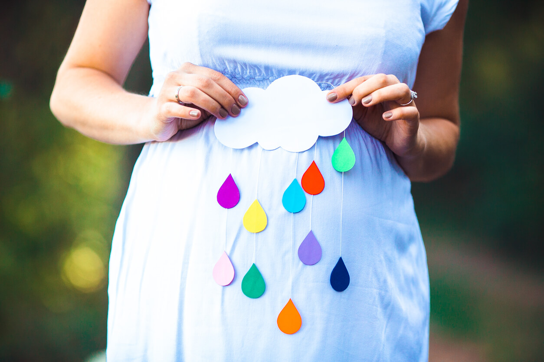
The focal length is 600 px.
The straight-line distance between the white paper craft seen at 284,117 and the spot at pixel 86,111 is 12.3 inches.
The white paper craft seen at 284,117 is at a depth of 32.4 inches.
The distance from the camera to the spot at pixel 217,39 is 31.9 inches.
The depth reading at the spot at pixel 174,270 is 31.4 inches.
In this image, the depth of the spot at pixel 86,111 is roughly 35.8 inches.
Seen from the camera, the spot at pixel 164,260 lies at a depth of 31.6 inches.
